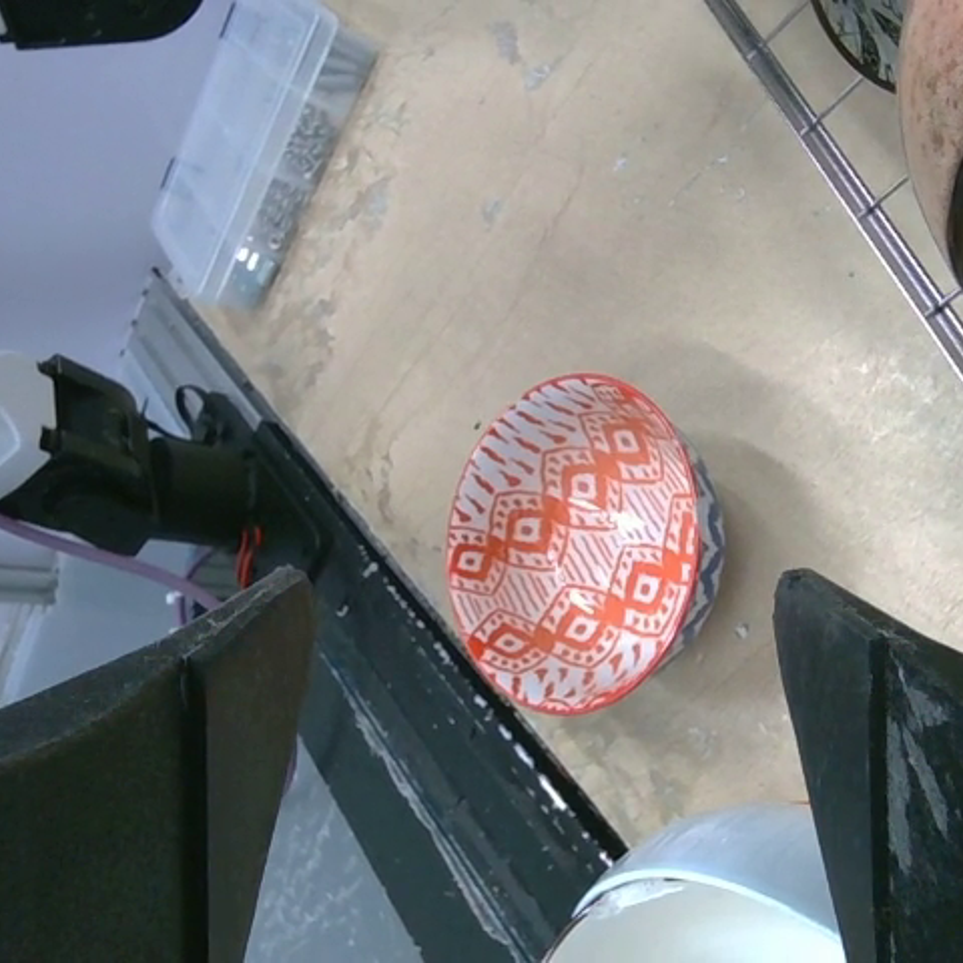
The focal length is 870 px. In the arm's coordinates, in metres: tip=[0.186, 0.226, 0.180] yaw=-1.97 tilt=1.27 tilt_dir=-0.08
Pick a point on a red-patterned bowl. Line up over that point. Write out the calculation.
Red-patterned bowl: at (576, 540)
Going straight down, the gripper lands at: (937, 635)
Error right in the image ≈ -0.133 m
Error up in the image ≈ 0.044 m
Image right, in the arm's axes = (cos(yaw), sin(yaw)) = (cos(-1.97), sin(-1.97)) = (-0.389, -0.921)
Image up, in the arm's axes = (-sin(yaw), cos(yaw)) = (0.921, -0.389)
Move = error right · image right + error up · image up = -0.133 · (-0.389, -0.921) + 0.044 · (0.921, -0.389) = (0.092, 0.105) m
New position = tip + move = (0.186, 0.226) + (0.092, 0.105) = (0.278, 0.331) m
Distance to move = √(0.092² + 0.105²) = 0.140 m
Already lined up (within 0.02 m)? 0.140 ≥ 0.02, so no
